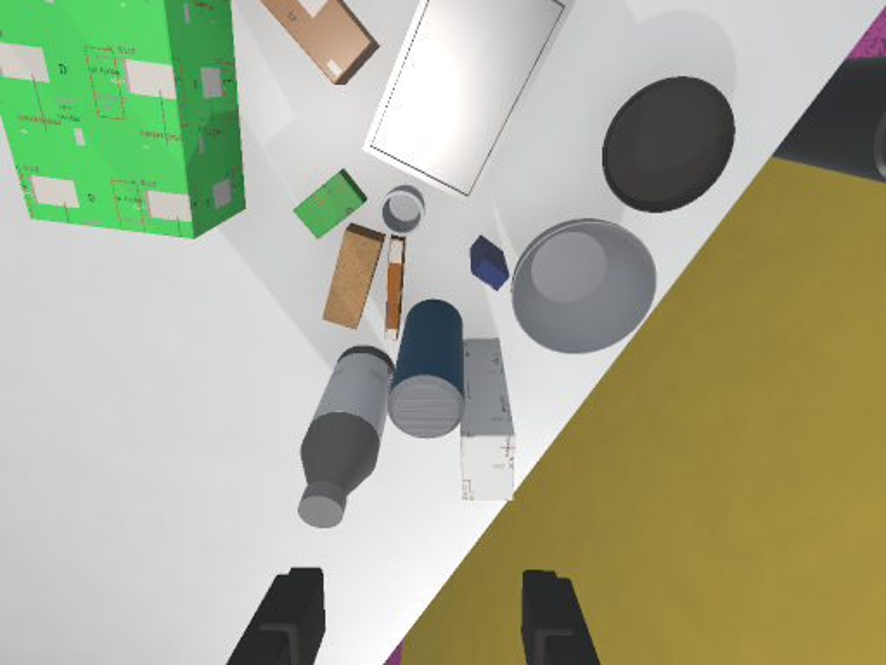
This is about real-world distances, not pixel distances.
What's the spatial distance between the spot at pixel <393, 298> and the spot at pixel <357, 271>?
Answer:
3.8 cm
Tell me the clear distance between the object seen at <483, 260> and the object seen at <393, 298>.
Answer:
5.5 cm
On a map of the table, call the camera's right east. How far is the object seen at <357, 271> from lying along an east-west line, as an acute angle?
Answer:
71°
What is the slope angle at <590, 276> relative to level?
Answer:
1°
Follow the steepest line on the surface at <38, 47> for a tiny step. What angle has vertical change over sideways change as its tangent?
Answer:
0°
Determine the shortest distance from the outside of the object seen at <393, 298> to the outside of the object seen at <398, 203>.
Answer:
0.7 cm
